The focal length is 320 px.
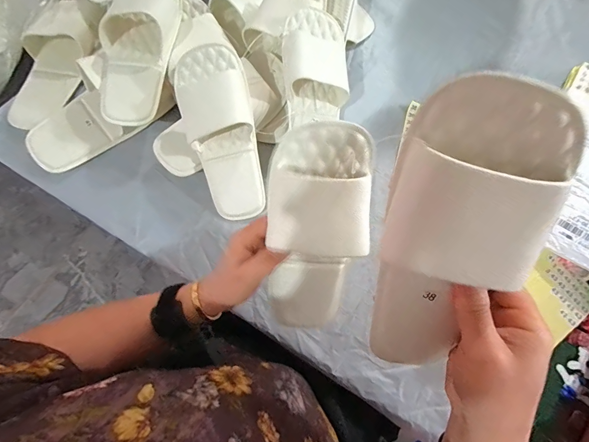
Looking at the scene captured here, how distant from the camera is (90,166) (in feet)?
1.691

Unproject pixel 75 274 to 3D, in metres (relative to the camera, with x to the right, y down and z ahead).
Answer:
(-0.757, 0.184, 1.132)

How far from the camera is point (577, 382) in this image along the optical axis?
0.417 metres

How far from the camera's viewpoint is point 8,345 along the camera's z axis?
1.044ft

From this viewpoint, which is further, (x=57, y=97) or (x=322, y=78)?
(x=57, y=97)

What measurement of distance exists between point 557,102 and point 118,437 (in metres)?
0.335

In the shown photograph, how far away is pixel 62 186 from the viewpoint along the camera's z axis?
0.503 metres

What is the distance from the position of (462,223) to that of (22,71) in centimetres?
73.0

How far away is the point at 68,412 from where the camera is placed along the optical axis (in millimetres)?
235

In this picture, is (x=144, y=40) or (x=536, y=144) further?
(x=144, y=40)

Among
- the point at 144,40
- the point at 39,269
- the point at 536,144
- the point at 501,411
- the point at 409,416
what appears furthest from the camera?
the point at 39,269

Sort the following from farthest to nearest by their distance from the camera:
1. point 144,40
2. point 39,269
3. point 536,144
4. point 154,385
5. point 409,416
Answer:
point 39,269, point 144,40, point 409,416, point 154,385, point 536,144

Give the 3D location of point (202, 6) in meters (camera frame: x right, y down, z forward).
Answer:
(-0.151, -0.355, 0.526)

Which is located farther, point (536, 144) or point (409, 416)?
point (409, 416)

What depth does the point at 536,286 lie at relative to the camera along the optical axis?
0.445 m

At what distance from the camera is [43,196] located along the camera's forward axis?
47.13 inches

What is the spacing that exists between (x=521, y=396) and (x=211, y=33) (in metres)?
0.587

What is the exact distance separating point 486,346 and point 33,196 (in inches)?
57.98

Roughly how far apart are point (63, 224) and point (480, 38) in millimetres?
1367

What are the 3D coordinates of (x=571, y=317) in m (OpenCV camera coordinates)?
(0.390, 0.136, 0.432)

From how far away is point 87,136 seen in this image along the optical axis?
1.685 feet

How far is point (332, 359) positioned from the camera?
1.437 ft
